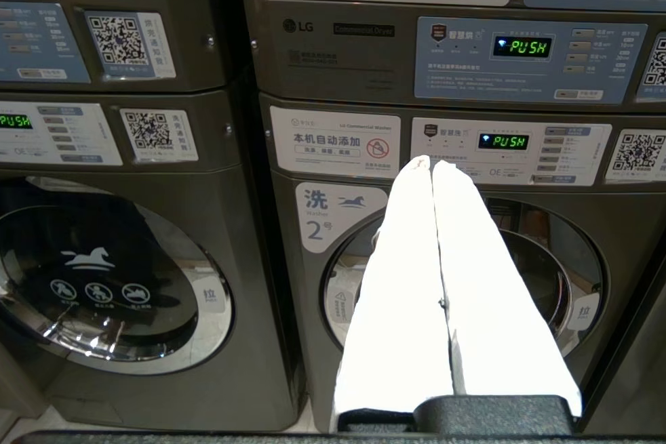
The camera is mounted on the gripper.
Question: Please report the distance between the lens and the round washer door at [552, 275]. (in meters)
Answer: 0.81 m

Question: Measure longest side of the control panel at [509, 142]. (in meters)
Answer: 0.28 m

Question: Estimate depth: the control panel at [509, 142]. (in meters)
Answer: 0.64 m

